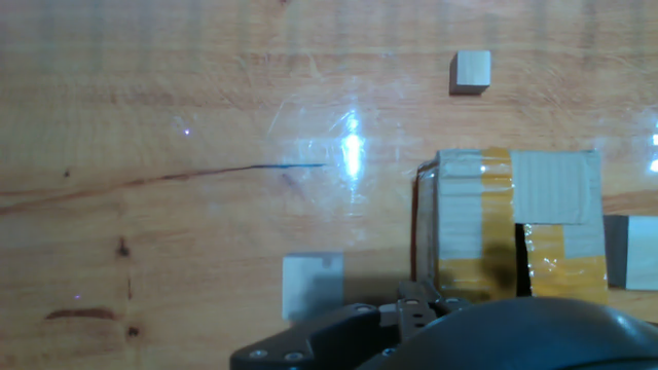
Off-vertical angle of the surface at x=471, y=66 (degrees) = 89
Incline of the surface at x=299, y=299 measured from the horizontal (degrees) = 2
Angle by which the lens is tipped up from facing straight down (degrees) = 3
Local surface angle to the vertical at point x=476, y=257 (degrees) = 86
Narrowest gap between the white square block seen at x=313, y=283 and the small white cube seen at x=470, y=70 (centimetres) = 17.3
